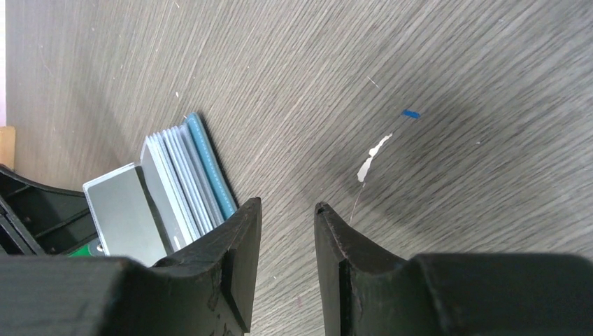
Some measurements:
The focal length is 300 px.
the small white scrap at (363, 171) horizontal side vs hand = Right
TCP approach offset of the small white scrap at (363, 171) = 1.6 centimetres
